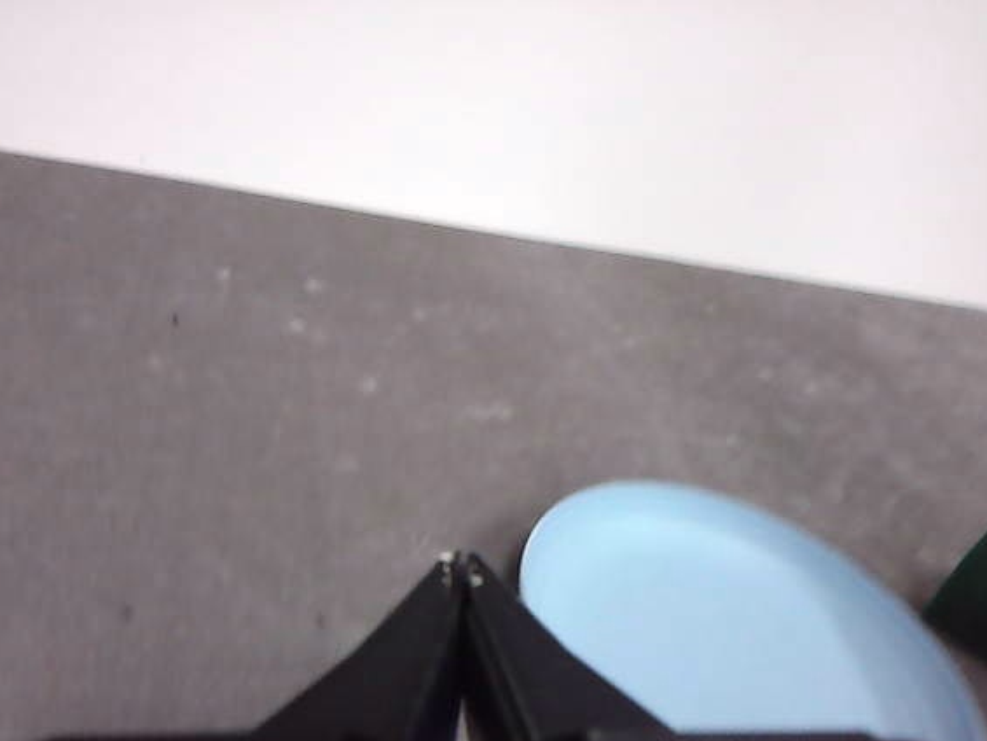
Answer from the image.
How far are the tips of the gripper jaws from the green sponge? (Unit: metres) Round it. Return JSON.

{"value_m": 0.39}

